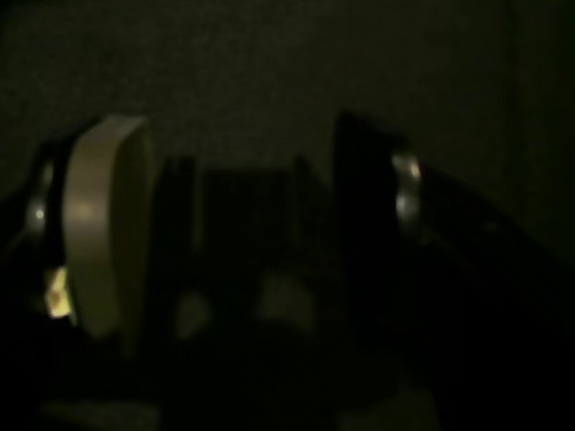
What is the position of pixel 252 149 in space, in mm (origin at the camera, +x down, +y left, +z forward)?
(-25, 14, 213)

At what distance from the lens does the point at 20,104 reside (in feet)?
0.64

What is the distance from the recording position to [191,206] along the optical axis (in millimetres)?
206

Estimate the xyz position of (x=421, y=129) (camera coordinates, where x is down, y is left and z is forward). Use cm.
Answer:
(-3.5, -5.3, 23.0)

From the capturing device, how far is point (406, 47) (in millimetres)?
232

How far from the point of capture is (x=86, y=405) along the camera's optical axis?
192 mm

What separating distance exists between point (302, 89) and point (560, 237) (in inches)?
4.75

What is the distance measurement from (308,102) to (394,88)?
37 mm

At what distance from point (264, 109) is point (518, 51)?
0.376 feet

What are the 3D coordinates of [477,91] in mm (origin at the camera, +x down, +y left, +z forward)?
(-52, -78, 237)

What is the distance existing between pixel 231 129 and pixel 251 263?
5.1 cm

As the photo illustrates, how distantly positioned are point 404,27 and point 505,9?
0.05 meters

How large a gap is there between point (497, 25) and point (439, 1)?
27mm

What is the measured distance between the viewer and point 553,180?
242mm

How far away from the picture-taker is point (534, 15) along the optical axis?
24.9cm

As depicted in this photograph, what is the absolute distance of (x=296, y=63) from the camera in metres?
0.22

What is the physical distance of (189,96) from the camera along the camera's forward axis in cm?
20.9

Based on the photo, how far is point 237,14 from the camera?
216 millimetres
